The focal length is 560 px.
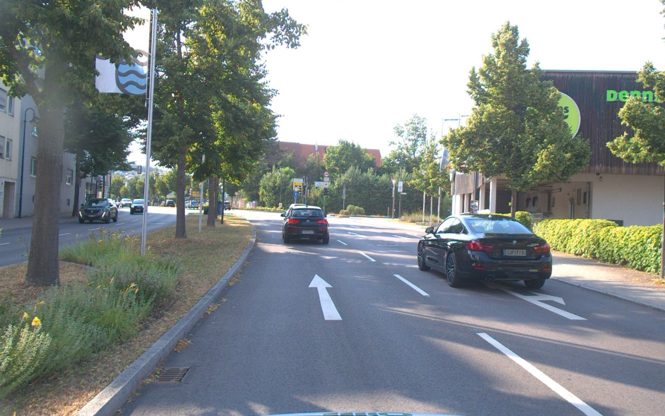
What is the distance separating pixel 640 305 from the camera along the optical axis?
30.4 feet

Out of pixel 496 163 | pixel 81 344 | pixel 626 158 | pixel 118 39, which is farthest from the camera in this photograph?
pixel 496 163

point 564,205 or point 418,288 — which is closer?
point 418,288

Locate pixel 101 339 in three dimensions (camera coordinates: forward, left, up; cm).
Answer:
(553, 234, -127)

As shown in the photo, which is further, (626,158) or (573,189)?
(573,189)

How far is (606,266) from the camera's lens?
14.4m

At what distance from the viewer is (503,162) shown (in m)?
25.3

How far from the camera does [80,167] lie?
42984 millimetres

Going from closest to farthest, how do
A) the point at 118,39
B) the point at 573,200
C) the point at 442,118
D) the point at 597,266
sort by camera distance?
the point at 118,39
the point at 597,266
the point at 573,200
the point at 442,118

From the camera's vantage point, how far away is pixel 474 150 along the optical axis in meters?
25.6

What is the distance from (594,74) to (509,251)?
2587 centimetres

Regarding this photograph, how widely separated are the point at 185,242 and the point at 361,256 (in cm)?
588

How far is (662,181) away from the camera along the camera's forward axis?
114ft

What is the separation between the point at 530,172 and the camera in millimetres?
21153

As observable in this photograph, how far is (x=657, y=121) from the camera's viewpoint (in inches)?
435

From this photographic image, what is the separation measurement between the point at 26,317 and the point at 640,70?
1173 cm

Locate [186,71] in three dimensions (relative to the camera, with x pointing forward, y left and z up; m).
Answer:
(18.02, 4.89, 4.09)

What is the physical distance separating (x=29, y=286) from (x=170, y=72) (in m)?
10.4

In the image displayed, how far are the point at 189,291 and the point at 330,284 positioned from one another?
304cm

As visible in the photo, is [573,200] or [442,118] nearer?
[573,200]

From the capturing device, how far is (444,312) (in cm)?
820

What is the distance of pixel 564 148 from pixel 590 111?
940 centimetres

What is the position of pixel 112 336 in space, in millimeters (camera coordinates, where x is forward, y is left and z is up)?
(5742, 2311, -1289)
